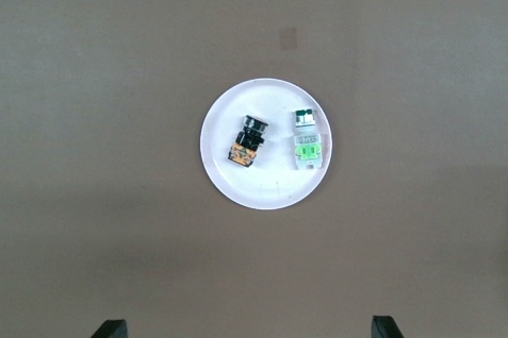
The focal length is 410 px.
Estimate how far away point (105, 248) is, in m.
0.615
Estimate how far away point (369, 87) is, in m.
0.581
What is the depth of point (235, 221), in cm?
60.8
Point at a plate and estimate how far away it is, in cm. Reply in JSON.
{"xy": [266, 185], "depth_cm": 60.0}
